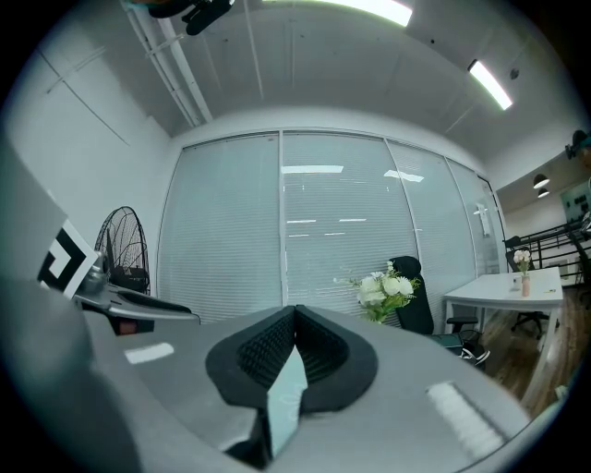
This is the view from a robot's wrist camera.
> Check which of the surface at (290, 114) and the surface at (186, 272) is farther from the camera.
surface at (290, 114)
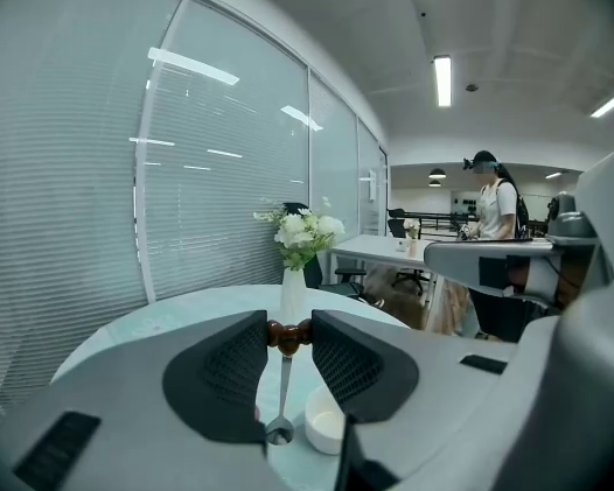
> Check which of the surface at (439, 205) and the surface at (396, 267) is farther from the camera.
surface at (439, 205)
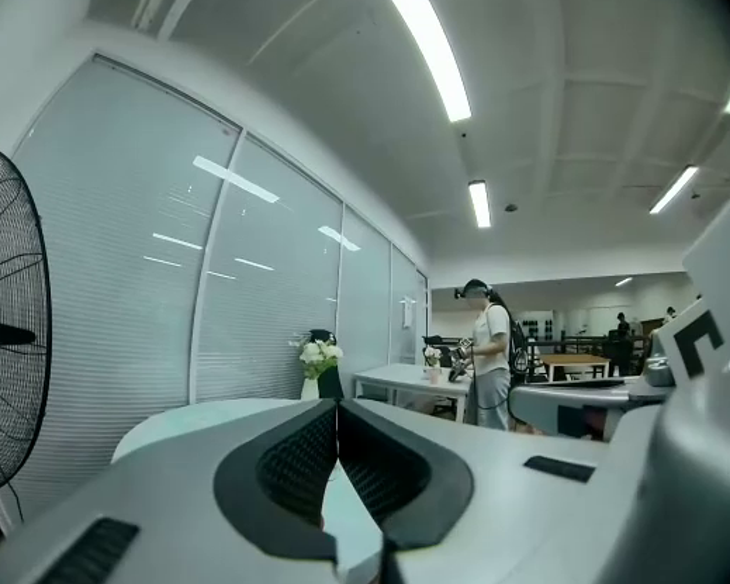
> Check which of the surface at (431, 329) and the surface at (359, 239) is farther from the camera.
surface at (431, 329)
